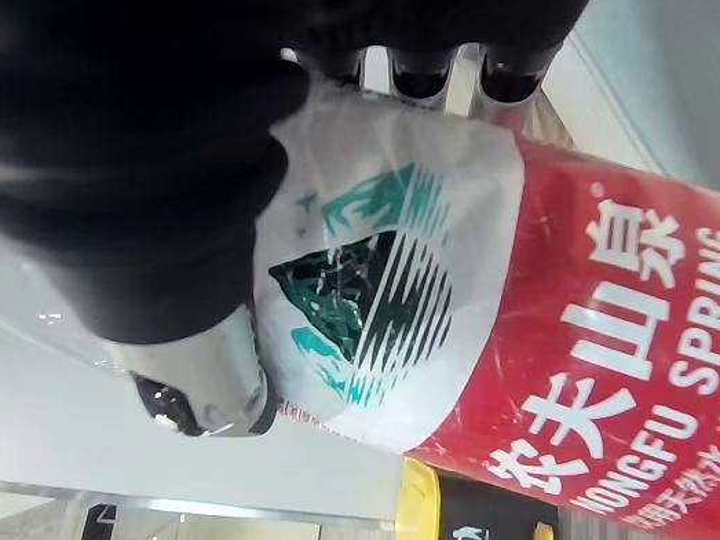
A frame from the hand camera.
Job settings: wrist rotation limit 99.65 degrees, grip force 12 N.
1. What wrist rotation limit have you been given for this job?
The wrist rotation limit is 99.65 degrees.
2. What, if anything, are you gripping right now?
I am gripping a Nongfu Spring water bottle with a red and white label.
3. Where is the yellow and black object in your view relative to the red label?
The yellow and black object is below the red label, near the bottom edge of the view.
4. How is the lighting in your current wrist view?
Bright, with some glare.
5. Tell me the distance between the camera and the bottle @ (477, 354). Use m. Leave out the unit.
0.081
